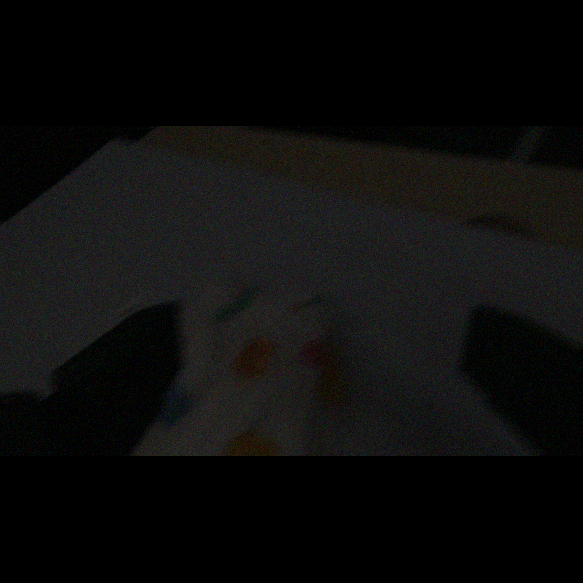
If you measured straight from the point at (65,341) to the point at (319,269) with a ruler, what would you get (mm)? 217 mm.
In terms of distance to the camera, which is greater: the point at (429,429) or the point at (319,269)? The point at (319,269).
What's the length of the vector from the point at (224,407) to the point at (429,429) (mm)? 103 mm.
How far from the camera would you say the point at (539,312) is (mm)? 152 mm.
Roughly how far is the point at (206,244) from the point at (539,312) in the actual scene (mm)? 236 mm.
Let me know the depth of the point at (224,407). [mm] 161 mm.
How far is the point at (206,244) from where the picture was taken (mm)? 263 mm.
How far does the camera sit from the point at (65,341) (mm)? 245 mm.
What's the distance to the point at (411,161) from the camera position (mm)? 284 mm.
